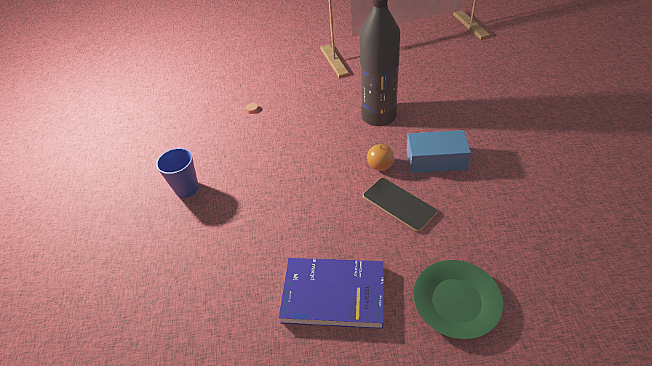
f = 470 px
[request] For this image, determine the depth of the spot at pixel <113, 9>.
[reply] Its depth is about 65.9 in.
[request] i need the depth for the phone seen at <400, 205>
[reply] Roughly 38.3 in.
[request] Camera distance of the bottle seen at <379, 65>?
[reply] I'd say 40.3 in.
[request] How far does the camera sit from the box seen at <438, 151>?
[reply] The camera is 39.6 in from the box seen at <438, 151>.
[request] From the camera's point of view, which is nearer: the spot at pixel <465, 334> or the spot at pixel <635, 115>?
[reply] Pretty sure it's the spot at pixel <465, 334>.
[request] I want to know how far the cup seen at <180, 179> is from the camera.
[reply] Depth: 38.9 in.
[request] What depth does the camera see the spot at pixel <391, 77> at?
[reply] Its depth is about 41.5 in.
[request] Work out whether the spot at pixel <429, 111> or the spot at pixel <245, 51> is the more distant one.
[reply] The spot at pixel <245, 51>, by depth.
